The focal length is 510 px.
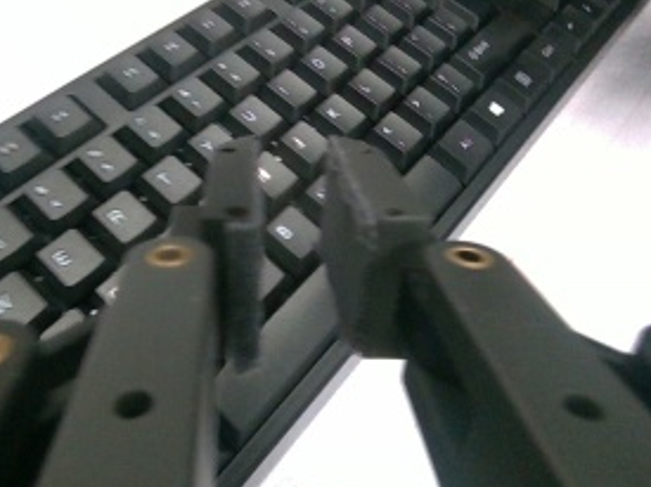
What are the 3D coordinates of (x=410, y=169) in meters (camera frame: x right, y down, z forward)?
(0.028, -0.026, 0.179)

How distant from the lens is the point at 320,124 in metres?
0.181

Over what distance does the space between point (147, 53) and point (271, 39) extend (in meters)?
0.046

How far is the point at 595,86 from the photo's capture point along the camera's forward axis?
253 mm

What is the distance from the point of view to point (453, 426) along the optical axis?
0.070 meters

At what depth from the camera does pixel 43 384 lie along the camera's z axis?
0.188 feet

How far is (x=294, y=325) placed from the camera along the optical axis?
142 millimetres

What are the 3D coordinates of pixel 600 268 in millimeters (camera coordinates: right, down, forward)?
(96, 9, 198)

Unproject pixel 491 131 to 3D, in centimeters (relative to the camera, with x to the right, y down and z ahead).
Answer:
(6.0, -4.2, 19.9)

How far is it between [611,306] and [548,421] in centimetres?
15.7

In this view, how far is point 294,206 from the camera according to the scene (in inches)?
6.46

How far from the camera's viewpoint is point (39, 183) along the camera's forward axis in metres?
0.140

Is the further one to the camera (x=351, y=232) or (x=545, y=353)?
(x=351, y=232)

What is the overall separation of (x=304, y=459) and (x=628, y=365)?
0.095 meters

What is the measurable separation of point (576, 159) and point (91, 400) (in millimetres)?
222

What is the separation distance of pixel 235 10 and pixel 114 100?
6.1 cm

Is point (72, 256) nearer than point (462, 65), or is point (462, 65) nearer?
point (72, 256)

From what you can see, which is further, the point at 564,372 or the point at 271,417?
the point at 271,417

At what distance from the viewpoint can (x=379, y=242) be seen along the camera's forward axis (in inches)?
3.22

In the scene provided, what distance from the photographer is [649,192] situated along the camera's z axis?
0.223m

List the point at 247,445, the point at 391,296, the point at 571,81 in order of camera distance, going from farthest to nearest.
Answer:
the point at 571,81 > the point at 247,445 > the point at 391,296

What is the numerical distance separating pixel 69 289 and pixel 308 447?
0.078 m

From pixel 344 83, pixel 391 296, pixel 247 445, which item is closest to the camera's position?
pixel 391 296
